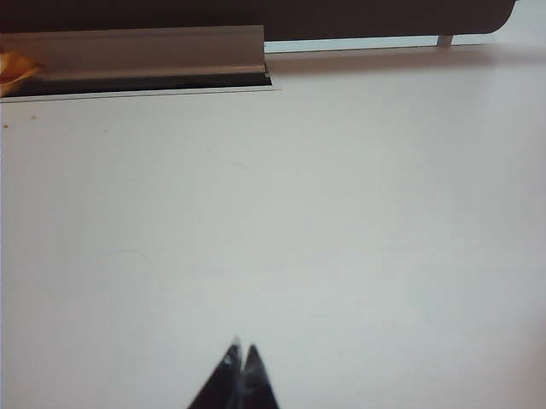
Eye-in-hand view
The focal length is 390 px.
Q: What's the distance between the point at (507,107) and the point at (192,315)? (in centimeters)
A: approximately 44.7 centimeters
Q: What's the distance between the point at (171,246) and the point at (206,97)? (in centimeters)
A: approximately 27.6 centimeters
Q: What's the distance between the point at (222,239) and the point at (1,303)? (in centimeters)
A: approximately 14.6 centimeters
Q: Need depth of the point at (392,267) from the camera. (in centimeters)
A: approximately 27.2 centimeters
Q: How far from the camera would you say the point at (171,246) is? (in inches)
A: approximately 11.3 inches
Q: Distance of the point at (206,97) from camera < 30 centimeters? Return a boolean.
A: false
